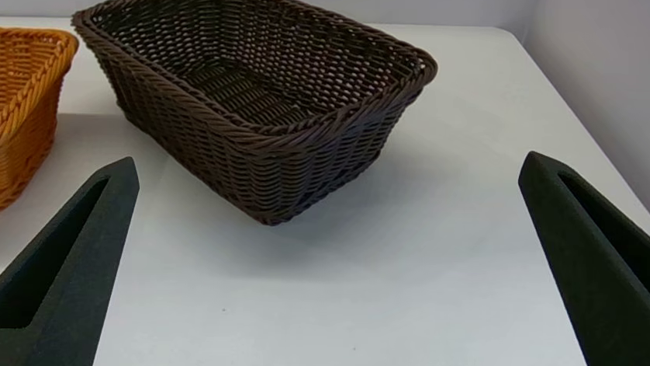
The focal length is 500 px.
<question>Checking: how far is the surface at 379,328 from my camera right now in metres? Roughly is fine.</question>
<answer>0.30 metres</answer>
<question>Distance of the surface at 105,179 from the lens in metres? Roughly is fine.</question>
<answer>0.10 metres</answer>
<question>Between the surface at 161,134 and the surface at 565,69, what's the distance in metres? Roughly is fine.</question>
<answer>0.49 metres</answer>
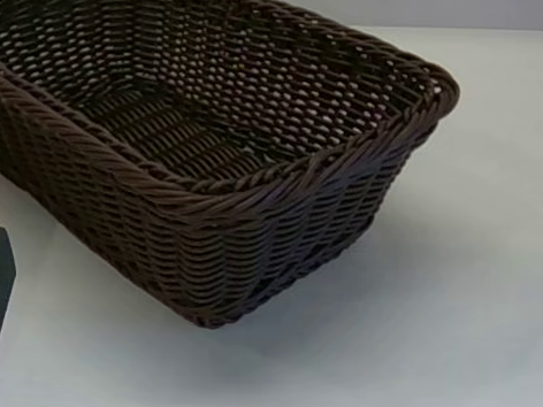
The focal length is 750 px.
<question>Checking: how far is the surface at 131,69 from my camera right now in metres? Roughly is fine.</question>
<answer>0.57 metres</answer>
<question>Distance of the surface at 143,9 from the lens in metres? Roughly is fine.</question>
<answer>0.55 metres</answer>
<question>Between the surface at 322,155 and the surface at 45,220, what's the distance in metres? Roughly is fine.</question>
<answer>0.19 metres</answer>
